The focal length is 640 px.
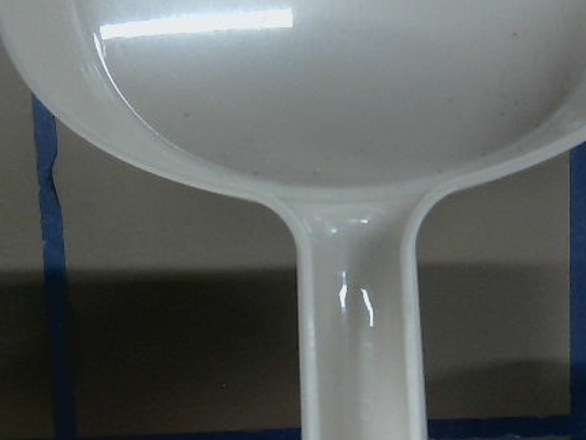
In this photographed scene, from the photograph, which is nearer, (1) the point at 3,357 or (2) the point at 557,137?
(2) the point at 557,137

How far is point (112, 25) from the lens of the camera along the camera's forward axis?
0.236m

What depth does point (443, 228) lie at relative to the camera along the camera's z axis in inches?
11.12

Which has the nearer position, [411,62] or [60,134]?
[411,62]

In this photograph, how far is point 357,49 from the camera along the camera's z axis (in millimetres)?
231

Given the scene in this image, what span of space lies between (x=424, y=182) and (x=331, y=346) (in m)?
0.049

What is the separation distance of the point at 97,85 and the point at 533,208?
18.7 centimetres

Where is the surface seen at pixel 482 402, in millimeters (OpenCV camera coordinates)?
(87, 83, 282)

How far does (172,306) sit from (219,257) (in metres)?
0.031

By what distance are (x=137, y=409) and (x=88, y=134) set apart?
0.489ft

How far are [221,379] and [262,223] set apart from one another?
0.074m

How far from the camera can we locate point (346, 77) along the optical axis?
0.758 ft

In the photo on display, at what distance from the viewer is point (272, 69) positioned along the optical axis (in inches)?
9.22

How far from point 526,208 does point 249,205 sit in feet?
0.406

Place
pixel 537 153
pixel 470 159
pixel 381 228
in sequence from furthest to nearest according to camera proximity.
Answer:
1. pixel 470 159
2. pixel 537 153
3. pixel 381 228

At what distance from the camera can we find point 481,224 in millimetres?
281

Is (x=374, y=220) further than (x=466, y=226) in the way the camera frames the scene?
No

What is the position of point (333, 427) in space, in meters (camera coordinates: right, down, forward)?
(0.010, 0.049, 0.147)

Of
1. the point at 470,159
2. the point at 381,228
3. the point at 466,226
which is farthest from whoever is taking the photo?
the point at 466,226

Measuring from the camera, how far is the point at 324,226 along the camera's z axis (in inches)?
6.35

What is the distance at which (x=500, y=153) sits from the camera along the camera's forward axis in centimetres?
22.1

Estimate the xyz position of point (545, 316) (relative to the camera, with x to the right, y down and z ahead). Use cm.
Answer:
(11.4, 4.3, 28.0)

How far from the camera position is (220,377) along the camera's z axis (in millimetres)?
290
